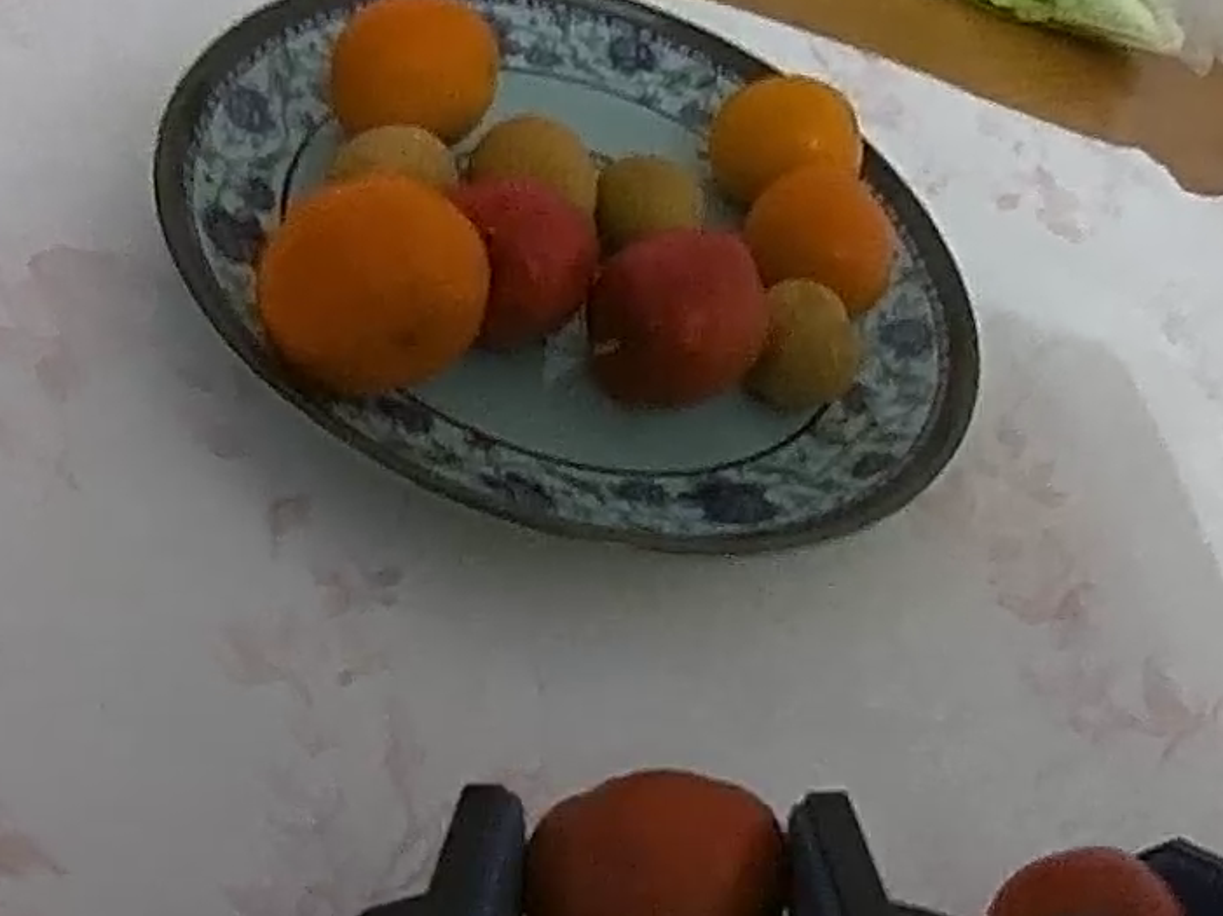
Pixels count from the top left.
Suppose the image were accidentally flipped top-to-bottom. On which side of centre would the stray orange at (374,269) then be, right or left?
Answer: left
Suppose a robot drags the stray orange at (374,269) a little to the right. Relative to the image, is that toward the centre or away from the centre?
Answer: toward the centre
